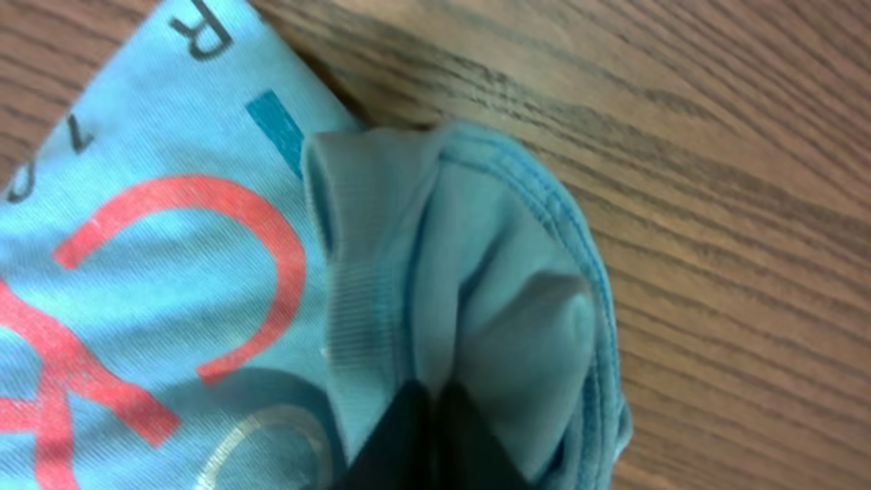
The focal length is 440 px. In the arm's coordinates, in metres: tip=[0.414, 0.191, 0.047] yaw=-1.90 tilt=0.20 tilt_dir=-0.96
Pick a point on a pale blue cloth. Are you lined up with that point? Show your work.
Pale blue cloth: pixel (410, 232)
Where the gripper would land: (412, 304)
Error right in the image ~ -0.003 m
Error up in the image ~ 0.034 m
Image right, in the arm's axes = (cos(yaw), sin(yaw)) = (cos(-1.90), sin(-1.90)) = (-0.323, -0.946)
Image up, in the arm's axes = (-sin(yaw), cos(yaw)) = (0.946, -0.323)
Move = error right * image right + error up * image up = -0.003 * (-0.323, -0.946) + 0.034 * (0.946, -0.323) = (0.033, -0.008) m
New position = tip + move = (0.414, 0.191) + (0.033, -0.008) = (0.447, 0.183) m
Distance to move = sqrt(0.033**2 + (-0.008)**2) = 0.034 m
Lined up (within 0.02 m)? 0.034 >= 0.02, so no
